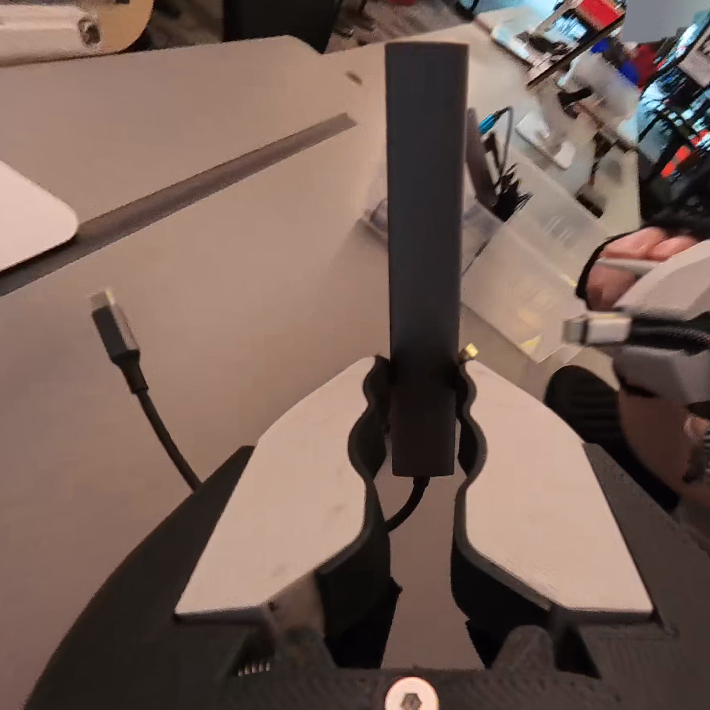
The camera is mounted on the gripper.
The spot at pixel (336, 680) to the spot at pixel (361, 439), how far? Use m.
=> 0.052 m
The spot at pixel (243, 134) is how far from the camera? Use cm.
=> 53.2 cm
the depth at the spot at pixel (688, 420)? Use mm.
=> 364 mm
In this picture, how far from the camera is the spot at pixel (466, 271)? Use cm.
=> 48.1 cm
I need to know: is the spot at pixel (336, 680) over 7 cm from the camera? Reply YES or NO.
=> NO
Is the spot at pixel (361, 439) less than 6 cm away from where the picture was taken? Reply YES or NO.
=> NO
